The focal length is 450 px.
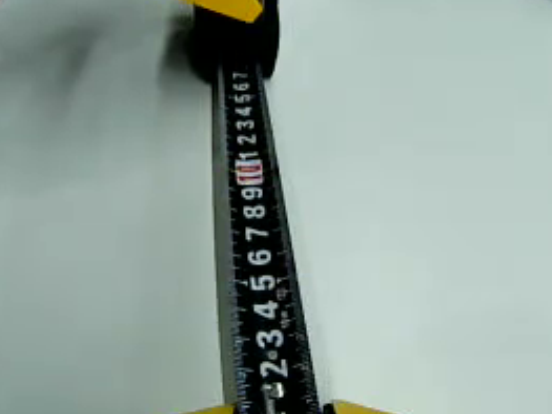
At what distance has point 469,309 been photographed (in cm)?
15.5

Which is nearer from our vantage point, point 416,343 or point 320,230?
point 416,343

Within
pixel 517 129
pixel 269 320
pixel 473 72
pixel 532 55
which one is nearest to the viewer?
pixel 269 320

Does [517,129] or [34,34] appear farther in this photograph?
[34,34]

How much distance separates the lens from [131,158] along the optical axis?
0.20 m

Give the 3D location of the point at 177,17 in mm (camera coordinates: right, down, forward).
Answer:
(-71, -133, 290)

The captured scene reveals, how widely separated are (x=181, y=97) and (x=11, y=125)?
10.0 cm

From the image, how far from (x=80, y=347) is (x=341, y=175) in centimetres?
12.9

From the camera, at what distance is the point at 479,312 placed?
0.15 m

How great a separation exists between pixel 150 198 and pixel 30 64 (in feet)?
0.53

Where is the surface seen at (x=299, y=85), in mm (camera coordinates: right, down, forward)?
(13, -67, 238)

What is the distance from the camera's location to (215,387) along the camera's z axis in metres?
0.14

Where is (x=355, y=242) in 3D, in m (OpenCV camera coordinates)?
(0.031, 0.014, 0.173)

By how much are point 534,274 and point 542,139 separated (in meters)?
0.10

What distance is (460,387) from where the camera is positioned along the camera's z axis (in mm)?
136

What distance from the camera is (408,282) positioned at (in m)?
0.16

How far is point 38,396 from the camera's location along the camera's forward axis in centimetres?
12.8

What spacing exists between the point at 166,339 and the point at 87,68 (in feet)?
0.61

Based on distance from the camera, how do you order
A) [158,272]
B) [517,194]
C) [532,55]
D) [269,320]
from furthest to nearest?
1. [532,55]
2. [517,194]
3. [158,272]
4. [269,320]

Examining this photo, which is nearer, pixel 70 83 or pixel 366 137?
pixel 366 137

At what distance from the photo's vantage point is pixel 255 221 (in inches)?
6.26

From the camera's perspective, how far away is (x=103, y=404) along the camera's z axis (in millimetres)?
130

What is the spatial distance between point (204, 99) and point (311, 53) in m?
0.08
